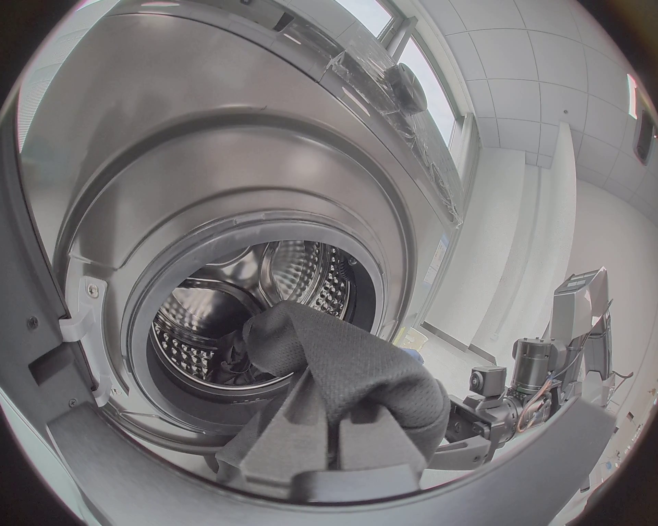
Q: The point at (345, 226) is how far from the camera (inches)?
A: 6.6 in
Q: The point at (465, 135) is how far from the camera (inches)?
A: 59.7 in
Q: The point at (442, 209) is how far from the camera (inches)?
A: 10.2 in
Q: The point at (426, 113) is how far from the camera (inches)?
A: 6.8 in
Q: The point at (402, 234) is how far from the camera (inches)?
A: 8.8 in
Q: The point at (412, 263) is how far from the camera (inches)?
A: 10.2 in
